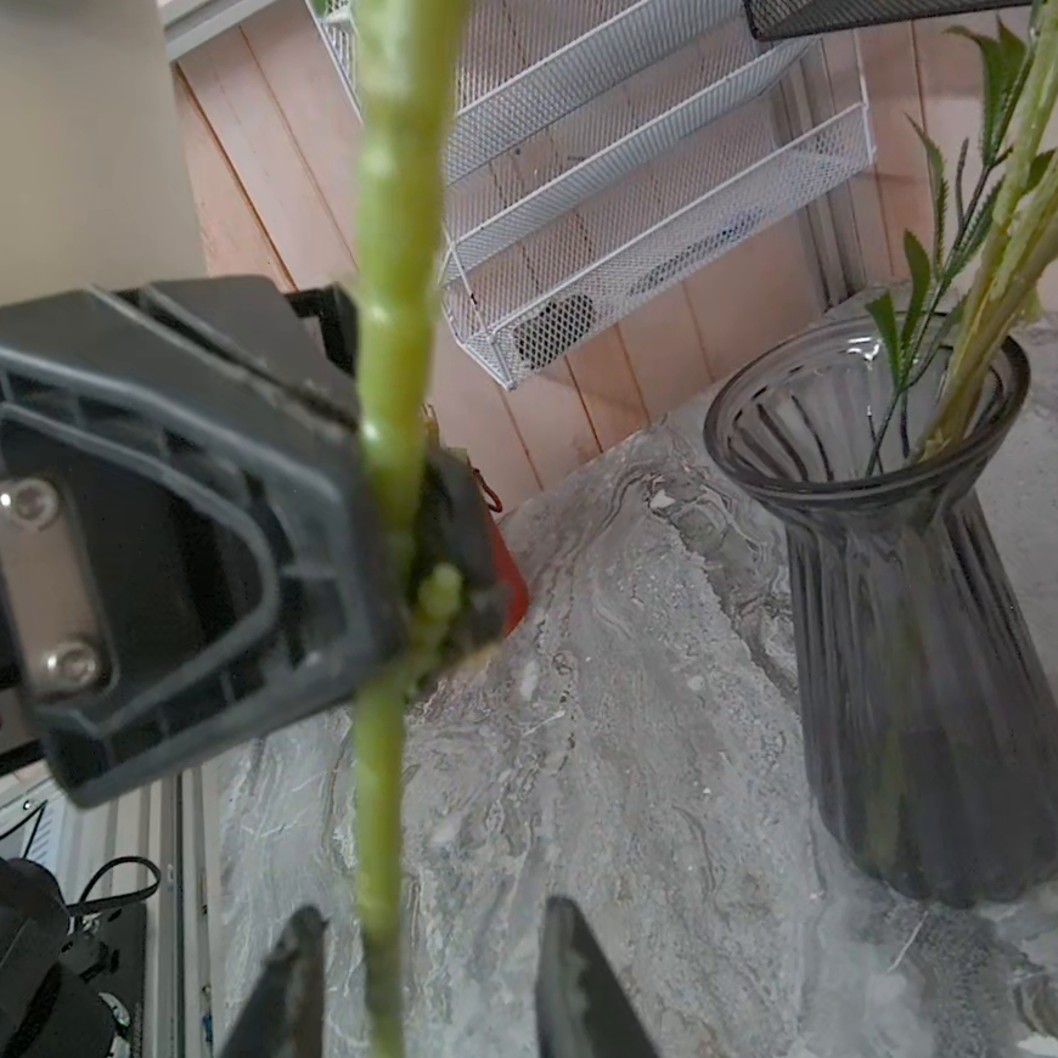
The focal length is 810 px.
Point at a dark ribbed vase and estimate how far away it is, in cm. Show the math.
Position in the image: (944, 771)
Endpoints: (857, 318), (927, 898)
Span in pixels = sqrt((927 - 857)**2 + (898 - 318)**2) = 584 px
True span ~ 22.7 cm
Distance from the camera = focal length * true span / span in pixels = 810 * 22.7 / 584 = 31.5 cm
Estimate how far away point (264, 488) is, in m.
0.08
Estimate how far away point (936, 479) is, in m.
0.25
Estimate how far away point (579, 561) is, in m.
0.63
